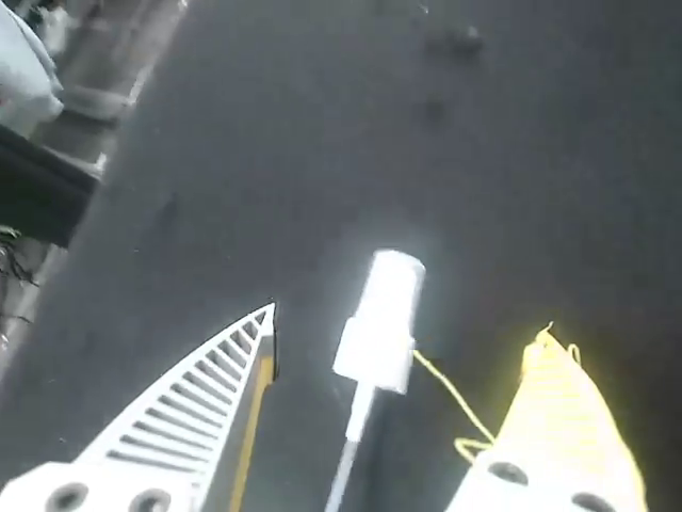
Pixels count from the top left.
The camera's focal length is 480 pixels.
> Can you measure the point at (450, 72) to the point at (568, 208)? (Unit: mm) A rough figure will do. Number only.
74
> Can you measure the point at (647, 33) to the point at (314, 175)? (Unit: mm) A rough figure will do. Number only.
128
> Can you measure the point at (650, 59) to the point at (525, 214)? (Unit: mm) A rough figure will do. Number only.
65
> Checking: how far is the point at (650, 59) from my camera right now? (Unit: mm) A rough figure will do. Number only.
159
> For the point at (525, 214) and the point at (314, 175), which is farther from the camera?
point at (314, 175)
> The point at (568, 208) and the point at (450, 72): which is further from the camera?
point at (450, 72)
